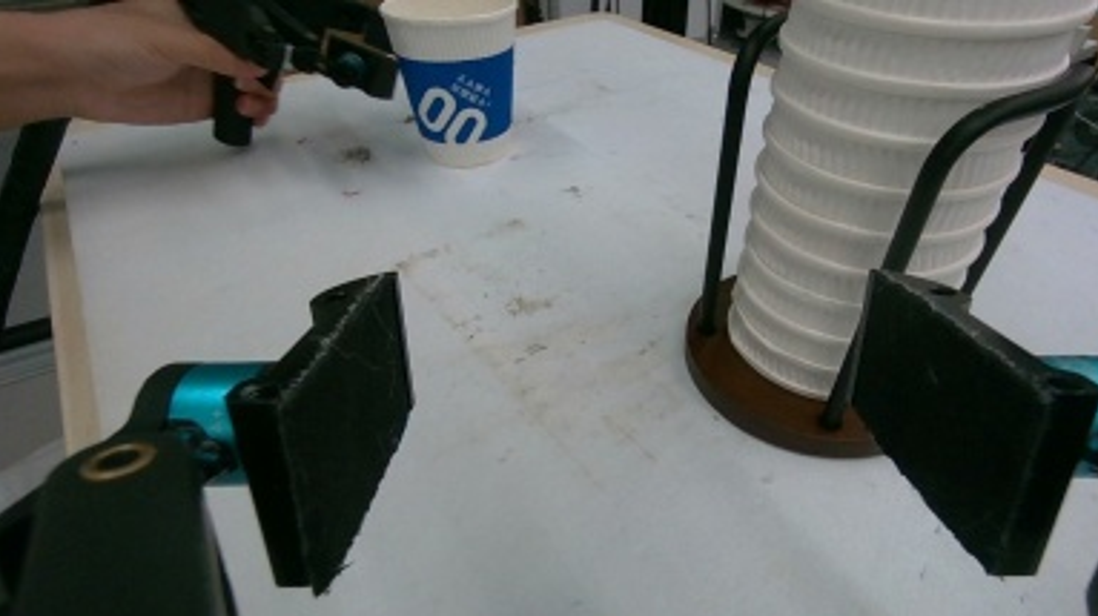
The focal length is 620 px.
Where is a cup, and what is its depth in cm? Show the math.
Position in the image: (454, 35)
Endpoints: (405, 83), (511, 83)
Size in pixels = 511 - 405 = 106 px
True size ≈ 6.3 cm
Depth = focal length · true size / size in pixels = 620 · 6.3 / 106 = 36.8 cm
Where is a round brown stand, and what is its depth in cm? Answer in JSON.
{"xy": [761, 408], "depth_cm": 22.9}
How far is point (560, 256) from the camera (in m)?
0.326
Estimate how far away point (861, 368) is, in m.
0.115
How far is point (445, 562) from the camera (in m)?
0.196
